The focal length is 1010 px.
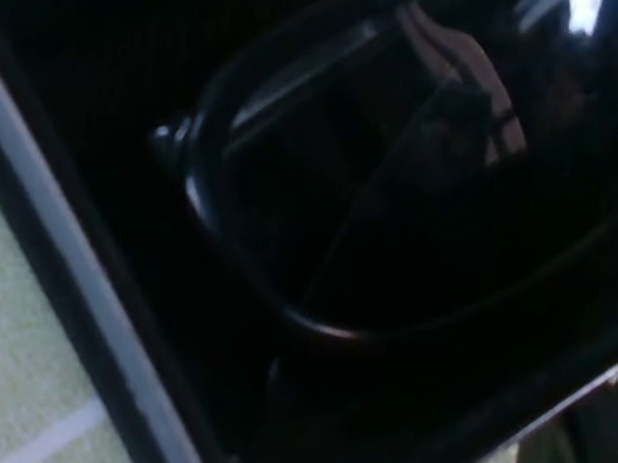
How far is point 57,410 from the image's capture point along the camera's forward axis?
0.403 feet

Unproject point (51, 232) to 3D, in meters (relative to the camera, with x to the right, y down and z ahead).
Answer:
(-0.031, 0.000, 0.120)

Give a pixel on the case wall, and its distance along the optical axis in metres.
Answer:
(76,324), 0.124 metres

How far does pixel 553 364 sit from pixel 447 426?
13 millimetres

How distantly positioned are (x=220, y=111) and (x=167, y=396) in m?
0.028

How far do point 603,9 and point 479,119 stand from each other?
0.018 metres

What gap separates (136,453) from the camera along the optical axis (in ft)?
0.405

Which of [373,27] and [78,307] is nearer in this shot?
[373,27]

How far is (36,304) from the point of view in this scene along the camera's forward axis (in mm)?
124

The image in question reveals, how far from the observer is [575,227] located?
0.111 m

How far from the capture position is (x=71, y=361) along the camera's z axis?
0.124 metres

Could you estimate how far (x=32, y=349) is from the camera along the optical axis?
12.3 centimetres

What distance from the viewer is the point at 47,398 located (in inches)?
4.83

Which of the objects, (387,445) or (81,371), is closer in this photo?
(387,445)

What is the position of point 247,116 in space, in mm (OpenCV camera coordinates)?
(-6, -11, 99)

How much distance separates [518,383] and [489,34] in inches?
1.39

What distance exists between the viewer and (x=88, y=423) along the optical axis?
4.86 inches
